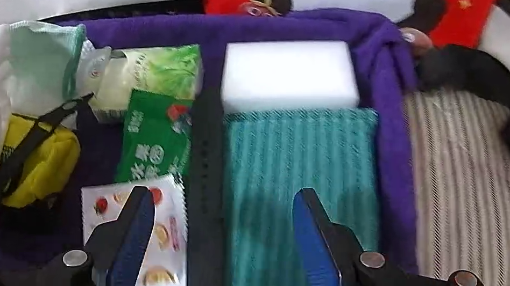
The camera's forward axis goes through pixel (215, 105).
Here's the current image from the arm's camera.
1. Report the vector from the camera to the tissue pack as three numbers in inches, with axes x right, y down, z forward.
(-1.9, -1.2, 8.8)
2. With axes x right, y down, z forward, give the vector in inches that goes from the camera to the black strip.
(-0.3, 1.3, 6.9)
